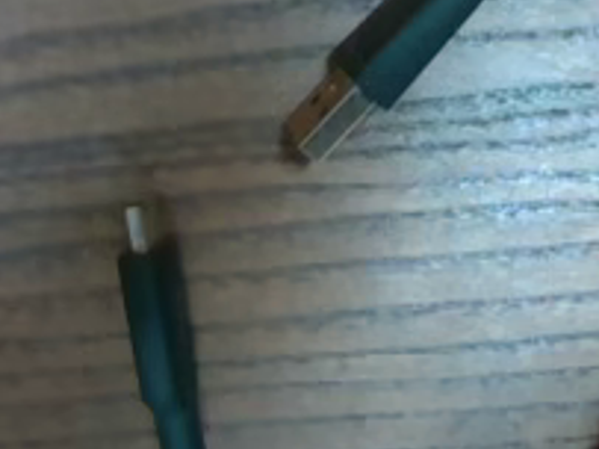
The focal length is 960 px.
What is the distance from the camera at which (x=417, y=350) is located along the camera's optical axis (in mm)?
158

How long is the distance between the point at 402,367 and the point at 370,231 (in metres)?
0.02

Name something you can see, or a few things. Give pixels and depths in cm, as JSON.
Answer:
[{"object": "USB plug", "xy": [385, 60], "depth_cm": 14.3}]

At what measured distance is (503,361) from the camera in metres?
0.16

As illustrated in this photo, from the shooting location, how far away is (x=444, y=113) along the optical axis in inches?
6.15

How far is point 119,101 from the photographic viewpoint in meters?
0.16

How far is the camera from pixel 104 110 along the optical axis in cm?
15.9

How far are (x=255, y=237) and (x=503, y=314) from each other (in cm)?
4.2

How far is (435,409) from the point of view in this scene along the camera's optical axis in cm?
15.8

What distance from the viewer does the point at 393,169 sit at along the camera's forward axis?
0.16 meters

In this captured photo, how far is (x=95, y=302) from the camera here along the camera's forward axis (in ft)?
0.53

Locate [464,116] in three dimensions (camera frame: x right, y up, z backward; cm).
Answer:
(2.7, 1.8, -15.6)

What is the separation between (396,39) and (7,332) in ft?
0.24

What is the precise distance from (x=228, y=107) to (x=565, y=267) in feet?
0.19

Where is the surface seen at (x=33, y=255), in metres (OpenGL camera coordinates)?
(-0.038, -0.005, -0.160)
